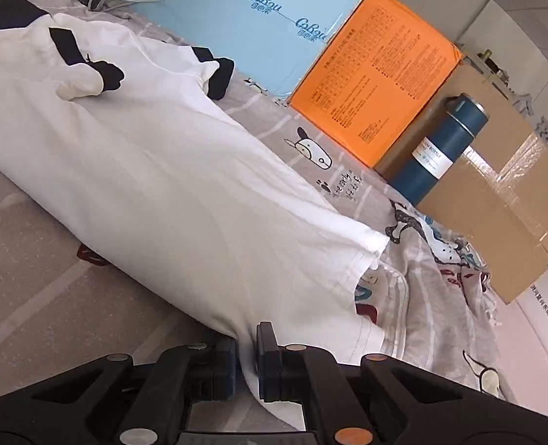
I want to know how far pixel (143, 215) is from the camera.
14 cm
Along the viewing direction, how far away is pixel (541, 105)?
345 cm
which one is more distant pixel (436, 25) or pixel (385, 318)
pixel (436, 25)
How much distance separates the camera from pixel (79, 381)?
7 cm
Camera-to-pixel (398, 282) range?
33 cm
